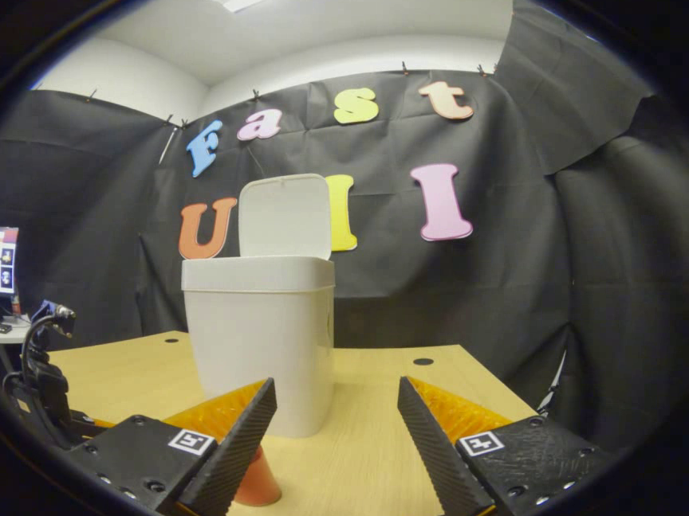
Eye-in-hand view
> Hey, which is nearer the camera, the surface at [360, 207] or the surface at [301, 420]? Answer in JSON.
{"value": "surface at [301, 420]"}
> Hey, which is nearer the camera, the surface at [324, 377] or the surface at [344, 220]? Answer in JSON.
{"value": "surface at [324, 377]"}
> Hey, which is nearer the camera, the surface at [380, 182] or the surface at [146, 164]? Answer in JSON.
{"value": "surface at [380, 182]"}
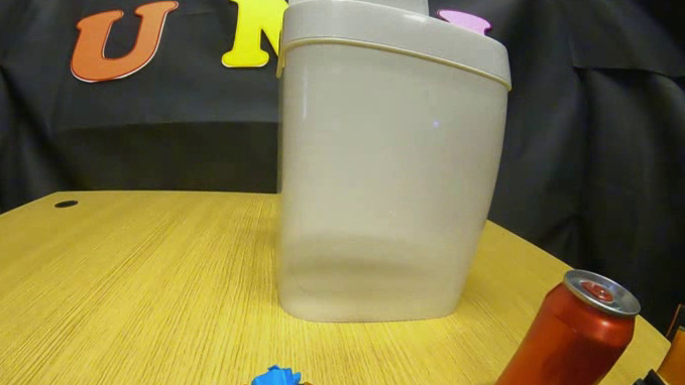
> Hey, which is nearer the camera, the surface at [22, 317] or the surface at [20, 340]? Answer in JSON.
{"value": "surface at [20, 340]"}
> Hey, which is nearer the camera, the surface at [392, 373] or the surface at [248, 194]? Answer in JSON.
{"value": "surface at [392, 373]"}
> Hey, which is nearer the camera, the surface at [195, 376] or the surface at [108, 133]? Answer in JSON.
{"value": "surface at [195, 376]"}
